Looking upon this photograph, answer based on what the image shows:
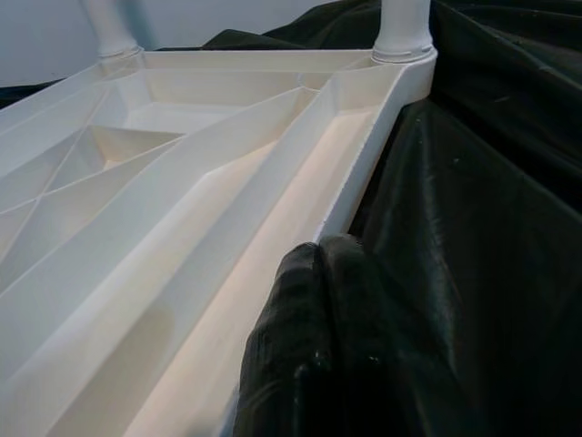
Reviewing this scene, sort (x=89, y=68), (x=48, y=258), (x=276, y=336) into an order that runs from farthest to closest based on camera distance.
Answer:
(x=89, y=68)
(x=48, y=258)
(x=276, y=336)

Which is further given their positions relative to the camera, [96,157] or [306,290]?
[96,157]

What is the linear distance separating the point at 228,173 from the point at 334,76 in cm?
10.4

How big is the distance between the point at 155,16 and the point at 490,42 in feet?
1.300

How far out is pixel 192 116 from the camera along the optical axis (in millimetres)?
333

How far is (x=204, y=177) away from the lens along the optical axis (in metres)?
0.238

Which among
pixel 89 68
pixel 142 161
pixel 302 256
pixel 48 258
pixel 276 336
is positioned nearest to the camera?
pixel 276 336

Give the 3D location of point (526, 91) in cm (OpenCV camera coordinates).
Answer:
(15.0, -8.0, 23.6)

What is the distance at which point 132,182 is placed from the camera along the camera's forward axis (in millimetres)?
190

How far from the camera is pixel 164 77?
0.353 metres

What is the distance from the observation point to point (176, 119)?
1.098 ft

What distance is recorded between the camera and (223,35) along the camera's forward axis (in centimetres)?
45.5

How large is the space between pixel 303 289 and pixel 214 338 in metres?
0.076

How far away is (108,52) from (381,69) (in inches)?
10.86

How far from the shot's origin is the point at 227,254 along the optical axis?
0.163 m

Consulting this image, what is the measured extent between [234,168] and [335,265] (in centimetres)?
17.9

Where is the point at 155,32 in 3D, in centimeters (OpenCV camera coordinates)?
(-17.9, -23.9, 47.8)

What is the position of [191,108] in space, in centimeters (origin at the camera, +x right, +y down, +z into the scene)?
(-9.5, -10.1, 34.8)

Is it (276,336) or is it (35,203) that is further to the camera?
(35,203)

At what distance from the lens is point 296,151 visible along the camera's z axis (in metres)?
0.217

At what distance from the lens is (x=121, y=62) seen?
1.203 feet

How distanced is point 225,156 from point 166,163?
4.5cm

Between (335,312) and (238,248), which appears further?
(238,248)
